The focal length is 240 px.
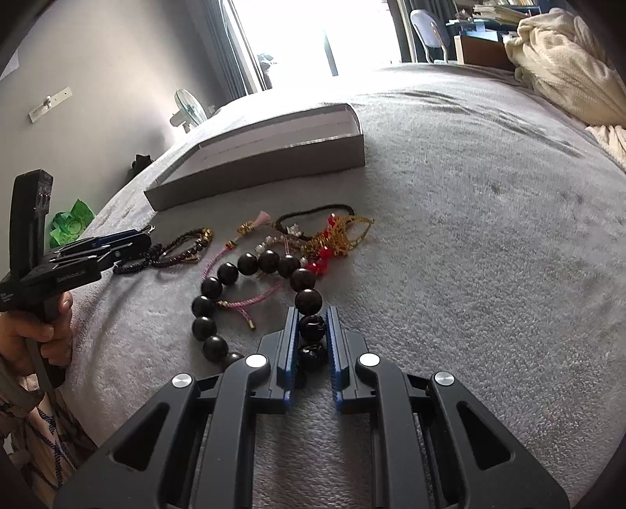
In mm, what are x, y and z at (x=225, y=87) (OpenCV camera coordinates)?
(-931, -1855, 2047)

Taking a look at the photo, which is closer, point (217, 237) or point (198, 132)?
point (217, 237)

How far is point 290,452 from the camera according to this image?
7.7cm

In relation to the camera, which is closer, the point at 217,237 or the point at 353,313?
the point at 353,313

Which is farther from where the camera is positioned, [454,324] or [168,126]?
[168,126]

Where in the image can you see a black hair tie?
(315, 209)

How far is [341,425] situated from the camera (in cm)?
8.2

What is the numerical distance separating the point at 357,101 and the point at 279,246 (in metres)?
0.452

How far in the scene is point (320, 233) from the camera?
0.175 metres

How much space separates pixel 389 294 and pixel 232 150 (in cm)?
38.7

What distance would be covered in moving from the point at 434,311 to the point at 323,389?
0.067 meters

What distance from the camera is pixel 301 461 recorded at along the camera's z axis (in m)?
0.073

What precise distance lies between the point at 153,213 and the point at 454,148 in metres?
0.409

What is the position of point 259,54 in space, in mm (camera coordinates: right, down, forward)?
(-618, -2505, 2143)

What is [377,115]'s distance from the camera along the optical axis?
0.346 meters

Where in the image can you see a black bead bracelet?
(251, 281)

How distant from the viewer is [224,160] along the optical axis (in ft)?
1.191

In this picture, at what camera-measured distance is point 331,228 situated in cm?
15.4

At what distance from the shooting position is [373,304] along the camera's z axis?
0.124 metres
